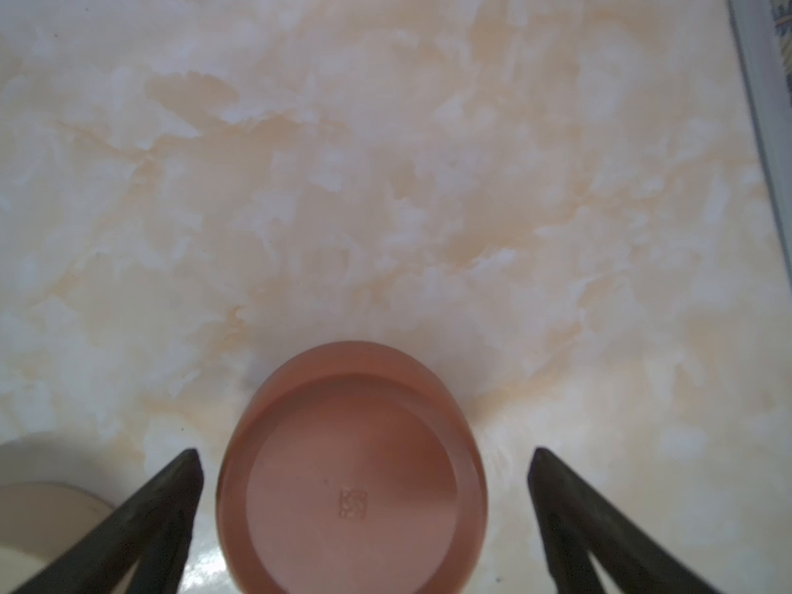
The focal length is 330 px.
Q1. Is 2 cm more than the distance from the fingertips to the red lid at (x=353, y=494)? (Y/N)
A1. Y

